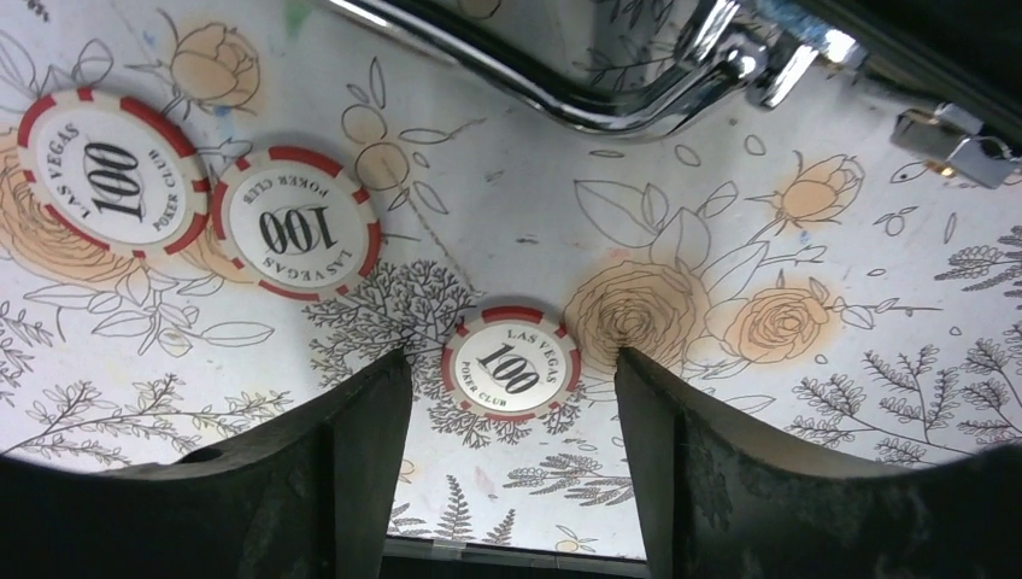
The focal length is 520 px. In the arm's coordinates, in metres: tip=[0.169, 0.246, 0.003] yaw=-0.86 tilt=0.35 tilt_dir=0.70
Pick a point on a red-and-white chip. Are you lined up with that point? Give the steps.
Red-and-white chip: at (111, 163)
Going straight down, the gripper lands at: (513, 355)
Error right in the picture ≈ -0.089 m
Error up in the picture ≈ 0.059 m
Picture right, in the arm's axes = (cos(yaw), sin(yaw)) = (cos(-0.86), sin(-0.86)) = (0.652, -0.758)
Picture up, in the arm's axes = (-sin(yaw), cos(yaw)) = (0.758, 0.652)
Move = error right × picture right + error up × picture up = -0.089 × (0.652, -0.758) + 0.059 × (0.758, 0.652) = (-0.013, 0.106) m
Target = tip + move = (0.169, 0.246) + (-0.013, 0.106) = (0.156, 0.352) m
Distance to move = √((-0.013)² + 0.106²) = 0.107 m
Lined up (within 0.02 m)? 0.107 ≥ 0.02, so no
